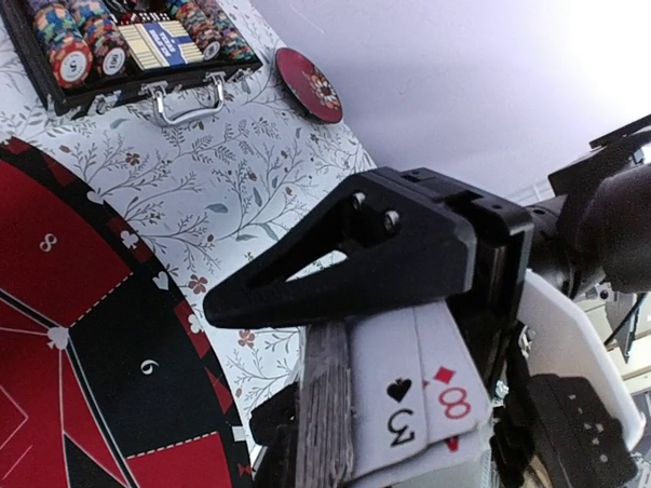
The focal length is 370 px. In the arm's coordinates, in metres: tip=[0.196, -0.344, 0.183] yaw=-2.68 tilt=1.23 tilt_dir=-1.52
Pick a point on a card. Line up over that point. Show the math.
Card: at (391, 431)
Spot straight below the gripper: (320, 440)
Offset right in the picture ≈ -0.009 m (measured in the arm's xy plane; from this camera angle, the point appears right of the landing spot)
Offset up in the picture ≈ -0.001 m
Picture right, in the arm's axes = (cos(yaw), sin(yaw)) = (cos(-2.68), sin(-2.68)) = (-0.895, -0.445)
Picture up, in the arm's axes = (-sin(yaw), cos(yaw)) = (0.445, -0.895)
Move = offset right × picture right + offset up × picture up = -0.009 × (-0.895, -0.445) + (-0.001) × (0.445, -0.895) = (0.008, 0.005) m
Target = tip + move = (0.196, -0.344) + (0.008, 0.005) = (0.204, -0.339) m
Length of the move = √(0.008² + 0.005²) = 0.009 m
Lined up before the move (within 0.02 m)? 0.009 < 0.02, so yes
